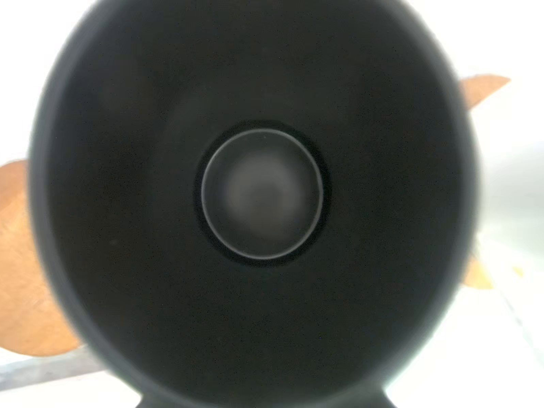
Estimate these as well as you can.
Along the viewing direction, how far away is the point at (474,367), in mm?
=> 148
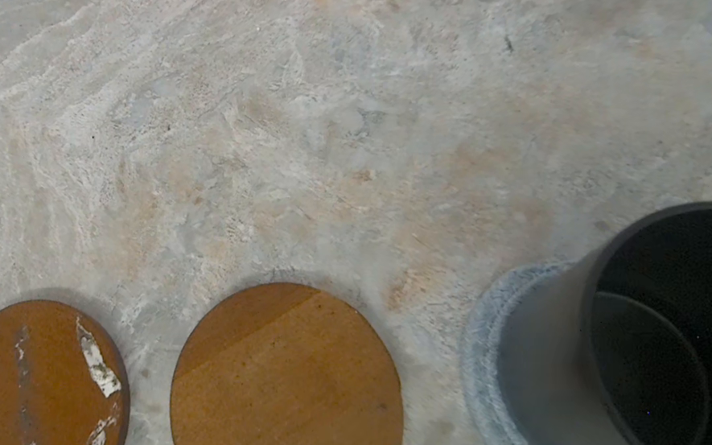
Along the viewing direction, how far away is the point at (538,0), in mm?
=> 338
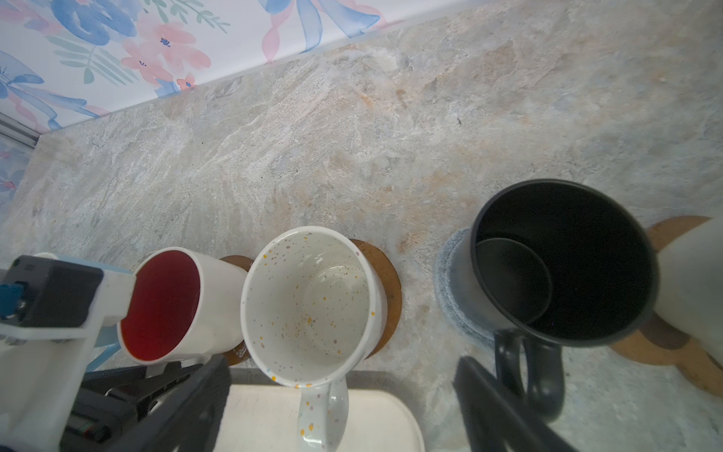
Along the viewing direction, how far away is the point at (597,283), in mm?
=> 153
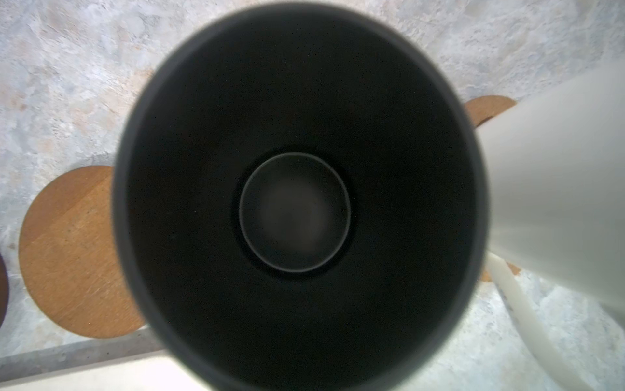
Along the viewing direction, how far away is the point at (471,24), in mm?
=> 153
